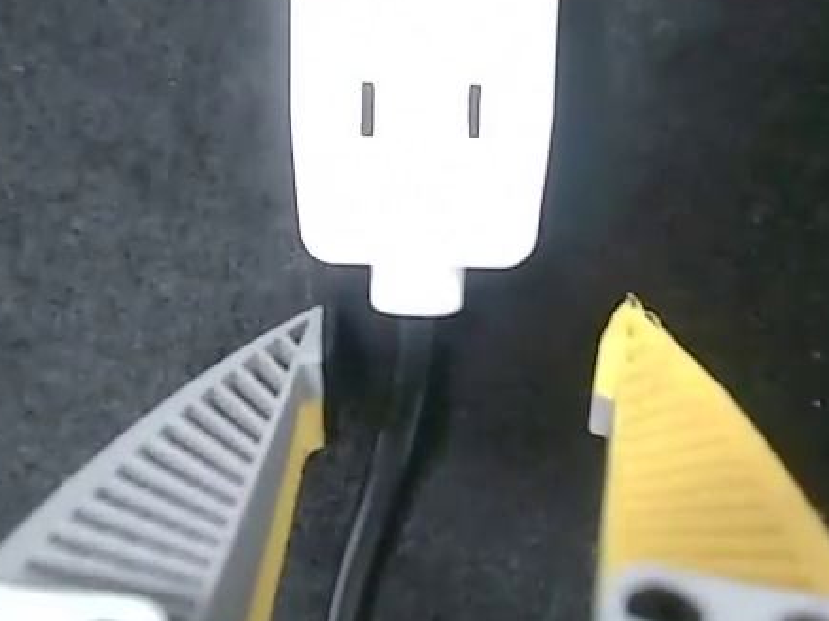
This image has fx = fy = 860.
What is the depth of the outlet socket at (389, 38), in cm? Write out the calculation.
Physical span ≈ 2.8 cm
Edge pixels: (290, 38), (557, 38)
Span in pixels = 557 - 290 = 267 px
Depth = focal length × physical span / span in pixels = 860 × 2.8 / 267 = 9.0 cm
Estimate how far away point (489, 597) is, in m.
0.13
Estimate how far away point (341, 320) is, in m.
0.12
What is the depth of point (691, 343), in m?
0.12
